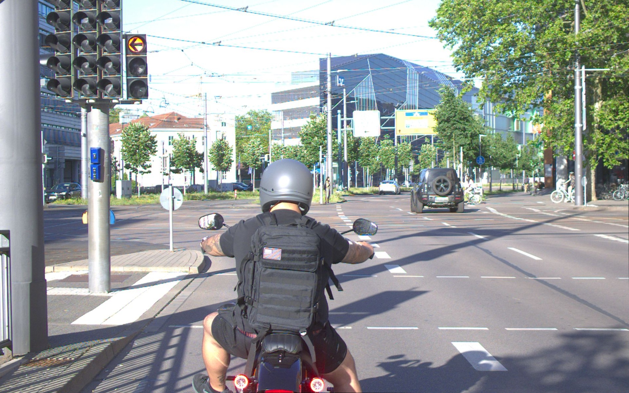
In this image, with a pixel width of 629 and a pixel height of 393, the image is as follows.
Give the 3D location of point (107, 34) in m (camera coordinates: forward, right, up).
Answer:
(13.81, -2.52, 1.93)

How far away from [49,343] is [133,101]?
5768 mm

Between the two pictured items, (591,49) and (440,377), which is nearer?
(440,377)

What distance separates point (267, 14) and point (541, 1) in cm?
3922

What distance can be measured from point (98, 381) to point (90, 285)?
711 centimetres

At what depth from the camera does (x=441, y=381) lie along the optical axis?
8.50 metres

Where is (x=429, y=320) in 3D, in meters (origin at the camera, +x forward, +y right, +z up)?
(12.04, 1.26, -1.37)

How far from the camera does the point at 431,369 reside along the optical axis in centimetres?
898

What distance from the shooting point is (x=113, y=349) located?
9076 mm

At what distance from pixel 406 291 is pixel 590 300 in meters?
2.38

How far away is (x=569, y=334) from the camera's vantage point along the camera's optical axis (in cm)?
1109

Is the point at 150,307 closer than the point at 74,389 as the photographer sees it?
No

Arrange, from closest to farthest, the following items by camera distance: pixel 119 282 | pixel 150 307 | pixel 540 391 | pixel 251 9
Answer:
pixel 540 391, pixel 150 307, pixel 119 282, pixel 251 9

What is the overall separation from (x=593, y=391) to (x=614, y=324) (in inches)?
151

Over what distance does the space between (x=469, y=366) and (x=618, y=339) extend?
90.5 inches

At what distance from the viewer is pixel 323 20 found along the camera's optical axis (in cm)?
3254

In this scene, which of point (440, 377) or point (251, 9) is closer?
point (440, 377)

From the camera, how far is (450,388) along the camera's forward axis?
8216 millimetres

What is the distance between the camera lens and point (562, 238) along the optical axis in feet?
89.0

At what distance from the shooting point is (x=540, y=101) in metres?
63.8

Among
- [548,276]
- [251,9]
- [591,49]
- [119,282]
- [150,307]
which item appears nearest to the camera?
[150,307]

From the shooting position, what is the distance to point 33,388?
24.6 ft

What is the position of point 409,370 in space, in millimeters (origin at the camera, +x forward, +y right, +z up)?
(9028, 777, -1419)
